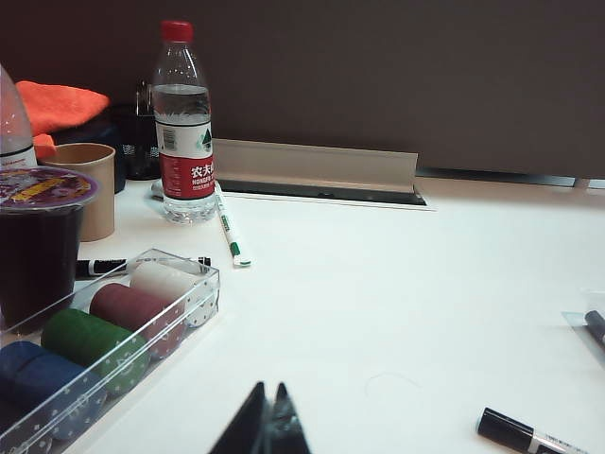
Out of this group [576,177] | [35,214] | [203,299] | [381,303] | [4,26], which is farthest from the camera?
[576,177]

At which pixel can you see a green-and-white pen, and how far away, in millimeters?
(230,232), 509 millimeters

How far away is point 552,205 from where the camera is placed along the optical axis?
2.267 feet

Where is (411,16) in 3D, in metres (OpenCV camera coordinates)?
(0.150, -0.315, 0.642)

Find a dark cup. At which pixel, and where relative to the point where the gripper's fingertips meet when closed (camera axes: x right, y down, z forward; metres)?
(38, 246), offset (-0.183, -0.025, 0.209)

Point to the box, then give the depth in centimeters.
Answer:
[581, 322], 41.1 centimeters

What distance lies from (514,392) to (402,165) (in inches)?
17.83

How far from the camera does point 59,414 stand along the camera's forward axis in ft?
0.79

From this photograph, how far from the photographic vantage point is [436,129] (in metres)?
0.72

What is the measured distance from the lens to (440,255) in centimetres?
50.8

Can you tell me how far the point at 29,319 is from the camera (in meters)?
0.30

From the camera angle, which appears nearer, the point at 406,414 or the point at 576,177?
the point at 406,414

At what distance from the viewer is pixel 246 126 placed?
719 millimetres

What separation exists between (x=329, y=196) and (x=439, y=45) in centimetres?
28.5

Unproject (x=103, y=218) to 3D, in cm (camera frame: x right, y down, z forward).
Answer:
(-22.8, -1.0, 47.5)

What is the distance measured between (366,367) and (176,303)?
0.503 ft

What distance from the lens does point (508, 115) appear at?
2.343 feet

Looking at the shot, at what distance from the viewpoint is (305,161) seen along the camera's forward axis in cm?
70.9

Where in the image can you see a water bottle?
(184, 123)

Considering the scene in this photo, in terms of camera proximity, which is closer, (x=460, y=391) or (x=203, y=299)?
(x=460, y=391)

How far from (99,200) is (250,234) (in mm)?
169
